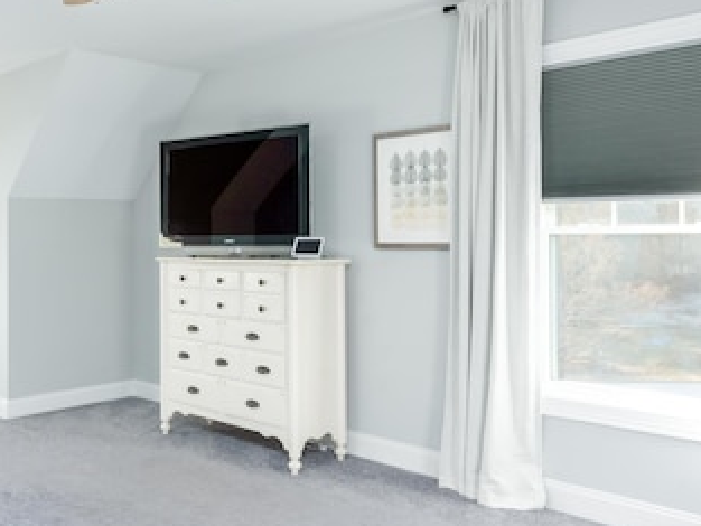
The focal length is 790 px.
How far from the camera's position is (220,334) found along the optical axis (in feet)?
14.6

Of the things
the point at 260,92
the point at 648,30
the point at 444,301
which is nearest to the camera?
the point at 648,30

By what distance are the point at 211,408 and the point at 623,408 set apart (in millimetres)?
2148

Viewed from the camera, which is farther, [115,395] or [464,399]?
[115,395]

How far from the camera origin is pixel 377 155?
4.32m

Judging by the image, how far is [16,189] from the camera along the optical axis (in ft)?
16.4

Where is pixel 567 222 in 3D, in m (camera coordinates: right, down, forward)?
(0.97, -0.19, 3.84)

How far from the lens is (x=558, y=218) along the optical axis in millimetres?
3860

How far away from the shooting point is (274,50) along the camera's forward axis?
4699 millimetres

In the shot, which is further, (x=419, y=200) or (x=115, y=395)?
(x=115, y=395)

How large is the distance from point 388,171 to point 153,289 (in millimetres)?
2246

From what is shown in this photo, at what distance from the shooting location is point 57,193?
5.27m

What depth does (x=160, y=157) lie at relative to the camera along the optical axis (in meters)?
5.07

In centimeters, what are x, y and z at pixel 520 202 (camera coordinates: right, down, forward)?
(73, -27, 369)

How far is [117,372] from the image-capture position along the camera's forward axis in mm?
5689

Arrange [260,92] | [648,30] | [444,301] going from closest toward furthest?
[648,30]
[444,301]
[260,92]

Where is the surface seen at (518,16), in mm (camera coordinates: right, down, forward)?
(730, -1105, 3702)

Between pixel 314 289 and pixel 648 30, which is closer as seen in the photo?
pixel 648 30

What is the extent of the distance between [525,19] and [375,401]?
206cm

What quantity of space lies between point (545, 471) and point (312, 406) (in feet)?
3.83

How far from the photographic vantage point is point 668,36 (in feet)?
11.2

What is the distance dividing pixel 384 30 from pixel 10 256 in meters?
2.81

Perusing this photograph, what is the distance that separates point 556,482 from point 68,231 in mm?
3531
